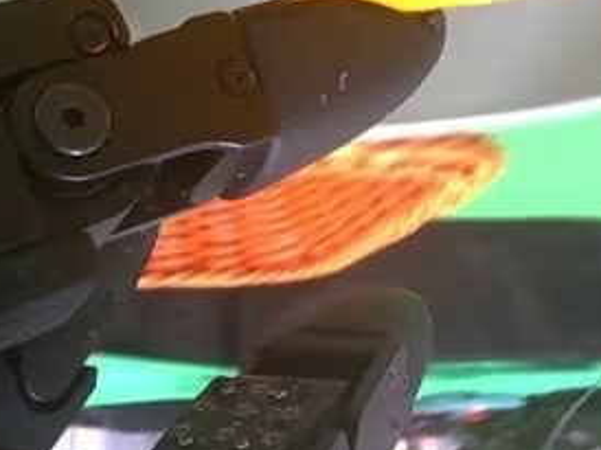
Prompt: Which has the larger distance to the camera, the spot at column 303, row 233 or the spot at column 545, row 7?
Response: The spot at column 303, row 233

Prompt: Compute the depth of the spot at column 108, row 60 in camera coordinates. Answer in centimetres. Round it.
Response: 8 cm

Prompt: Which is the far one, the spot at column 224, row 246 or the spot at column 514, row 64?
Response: The spot at column 224, row 246

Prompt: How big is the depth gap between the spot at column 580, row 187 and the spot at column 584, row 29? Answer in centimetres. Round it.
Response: 41 cm

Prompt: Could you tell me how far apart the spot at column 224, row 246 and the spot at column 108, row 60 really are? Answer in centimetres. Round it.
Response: 31 cm

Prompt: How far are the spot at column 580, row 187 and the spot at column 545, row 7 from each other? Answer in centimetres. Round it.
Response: 43 cm

